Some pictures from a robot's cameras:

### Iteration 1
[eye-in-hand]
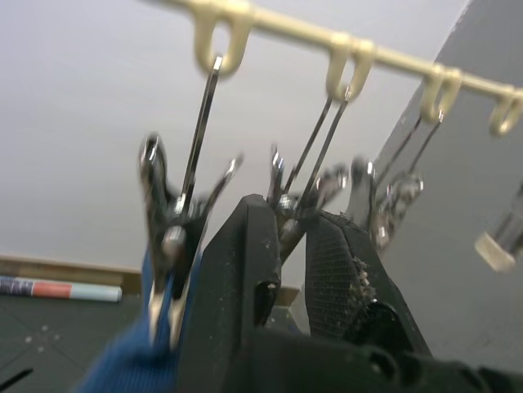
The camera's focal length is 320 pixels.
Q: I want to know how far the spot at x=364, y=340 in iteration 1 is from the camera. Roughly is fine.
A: 6 cm.

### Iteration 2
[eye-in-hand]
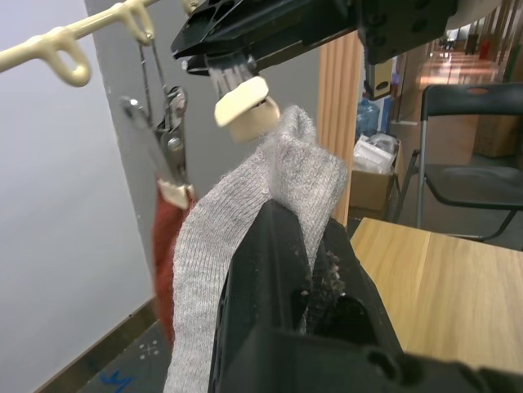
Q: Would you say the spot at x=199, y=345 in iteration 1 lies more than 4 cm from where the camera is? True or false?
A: True.
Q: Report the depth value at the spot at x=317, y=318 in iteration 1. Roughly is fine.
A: 8 cm.

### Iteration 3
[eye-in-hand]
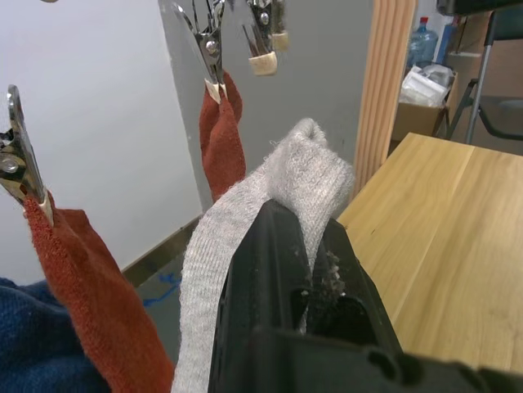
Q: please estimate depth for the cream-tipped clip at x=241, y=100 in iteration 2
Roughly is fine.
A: 11 cm.
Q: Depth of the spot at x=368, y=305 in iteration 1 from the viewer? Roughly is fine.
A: 6 cm.
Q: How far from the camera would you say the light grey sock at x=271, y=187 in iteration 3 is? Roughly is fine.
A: 10 cm.
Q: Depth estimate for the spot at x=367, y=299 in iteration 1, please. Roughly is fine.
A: 6 cm.
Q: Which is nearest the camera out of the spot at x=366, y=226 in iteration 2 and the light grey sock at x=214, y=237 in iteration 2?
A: The light grey sock at x=214, y=237 in iteration 2.
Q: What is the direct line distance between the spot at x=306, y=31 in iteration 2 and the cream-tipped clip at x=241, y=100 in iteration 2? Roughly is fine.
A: 3 cm.
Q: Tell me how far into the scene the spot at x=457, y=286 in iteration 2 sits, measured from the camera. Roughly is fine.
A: 35 cm.
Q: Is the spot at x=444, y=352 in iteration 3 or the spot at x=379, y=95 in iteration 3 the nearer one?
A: The spot at x=444, y=352 in iteration 3.
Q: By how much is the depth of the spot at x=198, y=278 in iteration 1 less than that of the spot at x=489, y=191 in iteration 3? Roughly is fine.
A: 30 cm.
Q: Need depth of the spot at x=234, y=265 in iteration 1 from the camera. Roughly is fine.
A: 7 cm.
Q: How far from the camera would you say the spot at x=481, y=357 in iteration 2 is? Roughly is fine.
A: 28 cm.
